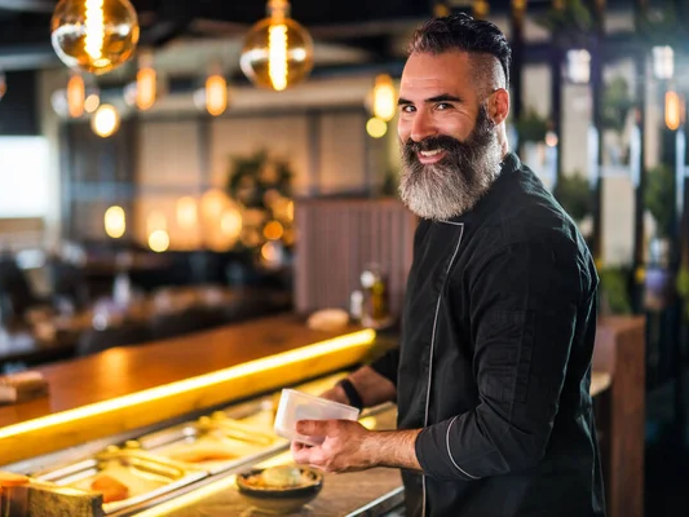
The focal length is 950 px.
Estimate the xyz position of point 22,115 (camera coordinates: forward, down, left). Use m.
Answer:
(13.34, -2.01, 4.53)

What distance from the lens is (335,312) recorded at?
4215 mm

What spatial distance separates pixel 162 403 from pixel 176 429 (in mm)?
216

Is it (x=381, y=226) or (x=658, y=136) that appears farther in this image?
(x=658, y=136)

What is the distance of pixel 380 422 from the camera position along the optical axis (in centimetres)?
315

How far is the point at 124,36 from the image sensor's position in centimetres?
284

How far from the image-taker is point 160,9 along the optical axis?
6.28m

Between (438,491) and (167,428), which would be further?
(167,428)

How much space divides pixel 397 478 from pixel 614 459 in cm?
146

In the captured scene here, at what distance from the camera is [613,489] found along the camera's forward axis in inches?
150

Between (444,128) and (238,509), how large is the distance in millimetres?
1113

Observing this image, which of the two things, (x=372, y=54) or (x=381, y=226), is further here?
(x=372, y=54)

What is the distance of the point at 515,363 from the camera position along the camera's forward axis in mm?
1768

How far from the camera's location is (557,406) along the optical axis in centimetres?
184

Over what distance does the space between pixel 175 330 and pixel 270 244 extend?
4951mm

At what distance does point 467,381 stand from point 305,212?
2.73 meters

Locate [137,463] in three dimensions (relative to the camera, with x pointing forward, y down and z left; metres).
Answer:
(2.69, 0.58, 0.59)

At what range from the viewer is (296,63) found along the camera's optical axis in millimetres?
3689

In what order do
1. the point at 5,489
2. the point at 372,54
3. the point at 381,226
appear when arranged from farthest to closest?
the point at 372,54 → the point at 381,226 → the point at 5,489

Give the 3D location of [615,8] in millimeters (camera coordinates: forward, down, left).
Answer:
(8531, -2229, -2418)

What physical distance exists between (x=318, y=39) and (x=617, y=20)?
9.46 feet

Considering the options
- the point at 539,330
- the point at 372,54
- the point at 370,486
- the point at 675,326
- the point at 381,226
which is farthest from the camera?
the point at 372,54

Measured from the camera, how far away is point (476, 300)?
1.89 metres
